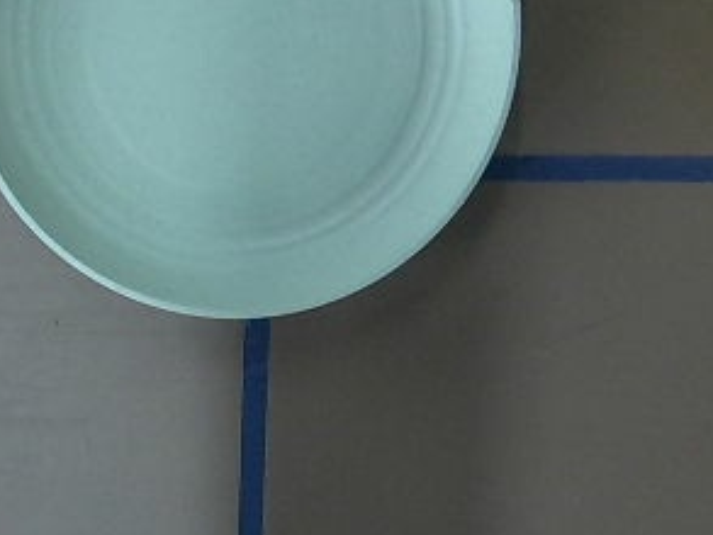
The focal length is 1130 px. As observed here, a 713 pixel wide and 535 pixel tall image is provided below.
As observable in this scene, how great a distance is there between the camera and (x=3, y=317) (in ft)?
1.408

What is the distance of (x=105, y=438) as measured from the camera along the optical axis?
0.443m

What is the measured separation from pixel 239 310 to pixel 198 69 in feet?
0.300

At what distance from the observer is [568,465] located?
0.469m

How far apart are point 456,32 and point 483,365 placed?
0.130m

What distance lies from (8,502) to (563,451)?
226 mm

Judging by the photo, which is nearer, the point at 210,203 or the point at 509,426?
the point at 210,203

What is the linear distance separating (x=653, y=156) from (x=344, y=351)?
0.139 m

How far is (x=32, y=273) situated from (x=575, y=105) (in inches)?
8.55

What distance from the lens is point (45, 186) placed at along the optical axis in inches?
15.96

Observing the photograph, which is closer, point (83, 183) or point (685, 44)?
point (83, 183)

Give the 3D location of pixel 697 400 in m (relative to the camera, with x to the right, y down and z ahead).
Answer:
(0.134, 0.053, 0.469)

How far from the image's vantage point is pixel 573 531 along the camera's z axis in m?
0.474

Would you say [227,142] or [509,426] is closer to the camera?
[227,142]

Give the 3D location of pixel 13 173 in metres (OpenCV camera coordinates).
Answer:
(-0.124, -0.034, 0.397)

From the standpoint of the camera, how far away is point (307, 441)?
454mm

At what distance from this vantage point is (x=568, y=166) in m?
0.446

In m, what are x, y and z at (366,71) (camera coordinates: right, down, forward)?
(0.003, -0.073, 0.427)

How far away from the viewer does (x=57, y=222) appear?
0.403m

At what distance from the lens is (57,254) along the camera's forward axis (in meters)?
0.427

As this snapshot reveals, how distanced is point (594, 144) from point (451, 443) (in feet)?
0.425
